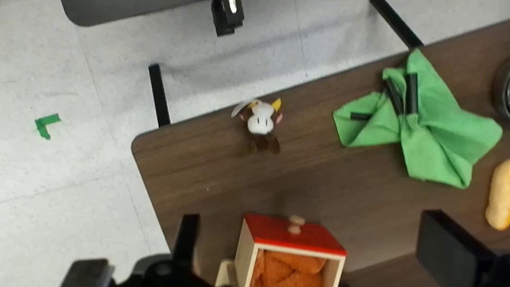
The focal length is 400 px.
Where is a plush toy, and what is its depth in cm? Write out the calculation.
Location: (259, 114)
Opposite edges: (256, 99), (257, 151)
Size in pixels = √((257 - 256)² + (151 - 99)²) = 52 px
Real size ≈ 6.7 cm
Depth = focal length · real size / size in pixels = 400 · 6.7 / 52 = 51.5 cm
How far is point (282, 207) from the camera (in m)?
0.56
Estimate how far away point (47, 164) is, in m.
1.21
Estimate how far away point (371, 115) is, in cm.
52.4
